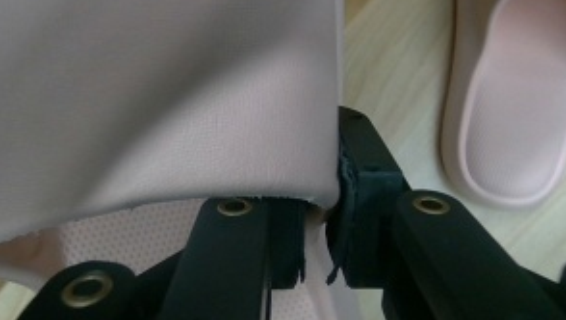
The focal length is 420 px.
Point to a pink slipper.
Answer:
(133, 66)

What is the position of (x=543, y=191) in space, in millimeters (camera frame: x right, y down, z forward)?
(189, 23, 302)

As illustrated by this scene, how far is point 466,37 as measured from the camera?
1.021 feet

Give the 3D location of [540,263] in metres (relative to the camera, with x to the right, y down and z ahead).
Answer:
(0.202, 0.081, 0.328)

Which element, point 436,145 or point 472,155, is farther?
point 436,145

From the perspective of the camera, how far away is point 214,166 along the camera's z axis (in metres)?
0.085

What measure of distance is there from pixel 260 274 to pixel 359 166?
3.4 cm

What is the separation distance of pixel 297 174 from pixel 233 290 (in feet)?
0.106

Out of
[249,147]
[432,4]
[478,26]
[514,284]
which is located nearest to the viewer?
[514,284]

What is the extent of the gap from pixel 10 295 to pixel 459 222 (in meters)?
0.411

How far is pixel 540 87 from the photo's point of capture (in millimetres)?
302

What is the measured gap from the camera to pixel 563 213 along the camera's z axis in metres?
0.327

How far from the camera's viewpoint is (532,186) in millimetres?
300

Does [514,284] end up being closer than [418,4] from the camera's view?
Yes

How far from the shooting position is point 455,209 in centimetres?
7.8

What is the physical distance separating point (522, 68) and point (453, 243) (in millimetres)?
291

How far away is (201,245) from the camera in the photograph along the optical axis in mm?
70

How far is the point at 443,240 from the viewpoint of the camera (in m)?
0.069
